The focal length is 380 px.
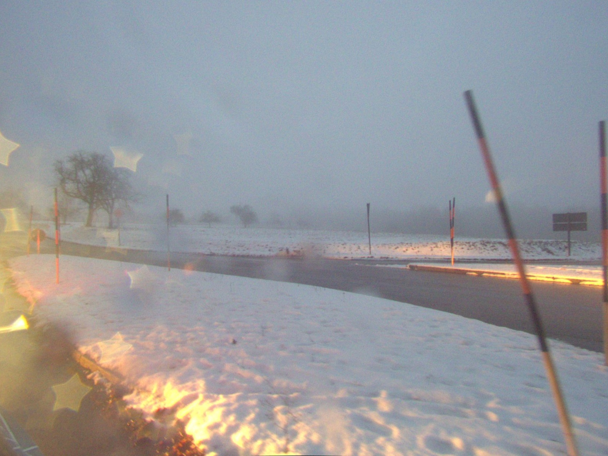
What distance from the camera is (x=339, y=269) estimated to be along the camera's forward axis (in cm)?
1337

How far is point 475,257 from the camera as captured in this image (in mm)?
22565

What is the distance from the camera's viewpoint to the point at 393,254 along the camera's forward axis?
2252 cm

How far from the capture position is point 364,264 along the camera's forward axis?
16212mm

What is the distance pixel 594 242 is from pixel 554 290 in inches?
1664

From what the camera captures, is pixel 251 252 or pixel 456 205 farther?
pixel 251 252

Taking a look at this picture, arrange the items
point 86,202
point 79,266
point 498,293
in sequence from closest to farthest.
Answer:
point 498,293 < point 79,266 < point 86,202

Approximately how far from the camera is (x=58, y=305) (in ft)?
22.8

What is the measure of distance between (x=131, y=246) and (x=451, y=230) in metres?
25.6

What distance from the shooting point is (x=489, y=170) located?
8.02ft

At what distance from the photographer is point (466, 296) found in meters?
8.04

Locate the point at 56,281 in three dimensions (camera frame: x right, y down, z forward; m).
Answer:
(-6.08, 1.27, 9.27)

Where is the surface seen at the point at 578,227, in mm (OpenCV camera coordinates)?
(20098, -30, 27938)

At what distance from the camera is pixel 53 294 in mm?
7614

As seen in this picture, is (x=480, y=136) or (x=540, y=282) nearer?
(x=480, y=136)

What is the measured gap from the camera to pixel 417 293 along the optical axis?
8.55 meters

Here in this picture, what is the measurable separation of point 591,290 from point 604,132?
23.3ft

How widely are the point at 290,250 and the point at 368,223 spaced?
5.26 meters

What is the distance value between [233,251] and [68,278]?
49.2 feet

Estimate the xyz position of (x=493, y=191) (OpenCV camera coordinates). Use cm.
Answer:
(120, -22, 241)

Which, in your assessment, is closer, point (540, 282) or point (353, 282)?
point (353, 282)

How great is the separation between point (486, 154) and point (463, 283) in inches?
335

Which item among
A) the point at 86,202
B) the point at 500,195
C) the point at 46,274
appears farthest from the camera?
the point at 86,202
